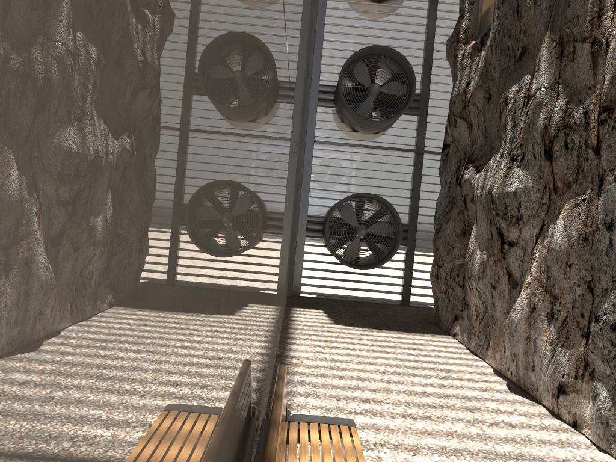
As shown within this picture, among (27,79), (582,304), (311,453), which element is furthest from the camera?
(582,304)

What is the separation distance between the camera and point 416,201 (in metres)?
12.4

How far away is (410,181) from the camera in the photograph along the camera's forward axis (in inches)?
488

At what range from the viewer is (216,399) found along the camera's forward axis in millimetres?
1157

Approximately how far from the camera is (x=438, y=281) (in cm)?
957

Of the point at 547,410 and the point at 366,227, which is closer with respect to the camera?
the point at 547,410

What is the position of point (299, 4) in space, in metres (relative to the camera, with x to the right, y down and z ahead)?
(-0.06, -1.58, 3.72)

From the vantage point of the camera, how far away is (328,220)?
1100 cm

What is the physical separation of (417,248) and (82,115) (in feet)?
41.0

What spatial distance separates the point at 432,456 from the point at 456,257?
557 cm

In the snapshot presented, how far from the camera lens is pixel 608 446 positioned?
14.5 ft

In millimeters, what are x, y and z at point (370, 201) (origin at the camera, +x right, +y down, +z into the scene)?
(1327, -635, 11374)

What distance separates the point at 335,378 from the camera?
5907mm

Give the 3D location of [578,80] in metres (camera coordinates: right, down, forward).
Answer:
(2.84, -1.57, 5.60)

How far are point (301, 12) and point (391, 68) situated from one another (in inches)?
301

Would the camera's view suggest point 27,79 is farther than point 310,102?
No

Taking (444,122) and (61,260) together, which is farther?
(444,122)

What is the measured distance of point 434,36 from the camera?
40.5 ft

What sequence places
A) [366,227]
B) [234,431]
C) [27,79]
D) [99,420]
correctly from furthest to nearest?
[366,227], [234,431], [99,420], [27,79]

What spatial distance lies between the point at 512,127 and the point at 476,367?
321cm

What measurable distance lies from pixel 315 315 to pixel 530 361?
4.67m

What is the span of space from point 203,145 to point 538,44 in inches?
275

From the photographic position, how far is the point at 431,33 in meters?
12.3
